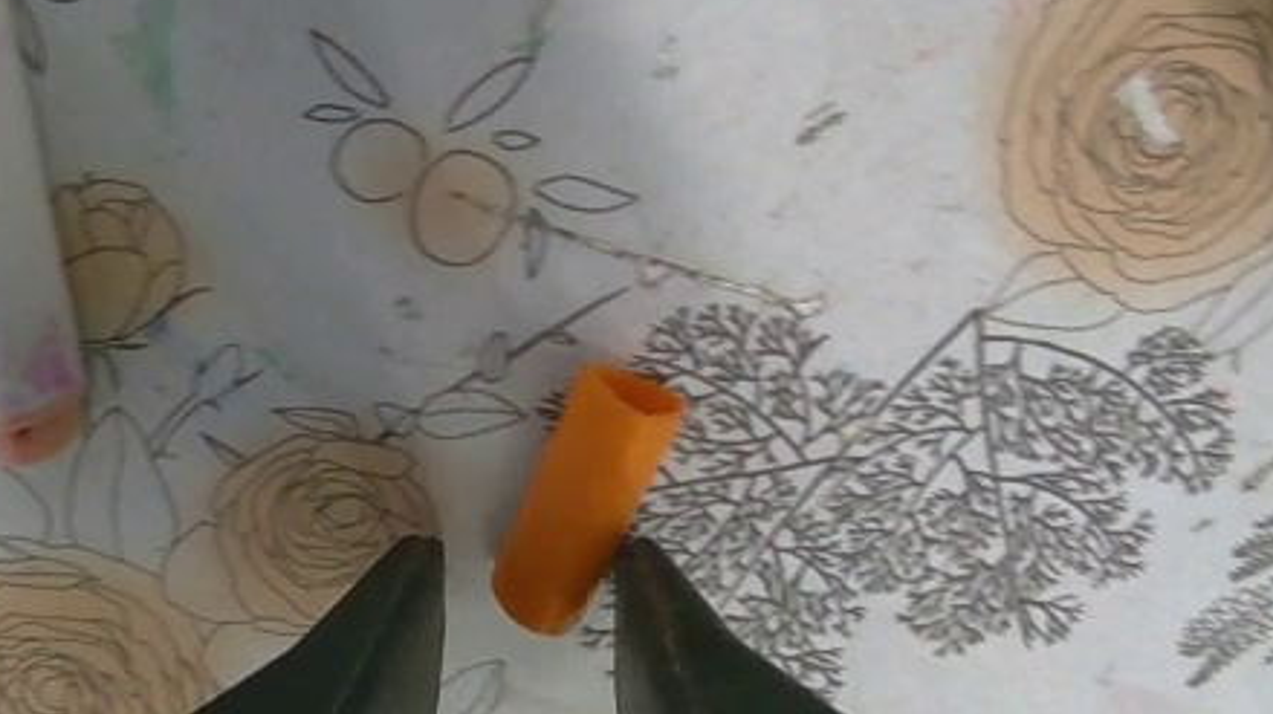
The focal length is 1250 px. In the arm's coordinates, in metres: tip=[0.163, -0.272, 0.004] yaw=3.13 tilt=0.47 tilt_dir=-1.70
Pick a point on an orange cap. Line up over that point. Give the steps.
Orange cap: pixel (614, 437)
Going straight down, the gripper lands at: (524, 567)
Gap right in the image ≈ 0.010 m
Gap up in the image ≈ 0.020 m
Image right, in the arm's axes = (cos(yaw), sin(yaw)) = (cos(3.13), sin(3.13)) = (-1.000, 0.012)
Image up, in the arm's axes = (-sin(yaw), cos(yaw)) = (-0.012, -1.000)
Move = gap right × image right + gap up × image up = 0.010 × (-1.000, 0.012) + 0.020 × (-0.012, -1.000) = (-0.010, -0.020) m
New position = tip + move = (0.163, -0.272) + (-0.010, -0.020) = (0.153, -0.292) m
Length of the move = √((-0.010)² + (-0.020)²) = 0.022 m
Lined up before the move (within 0.02 m)? 0.022 ≥ 0.02, so no
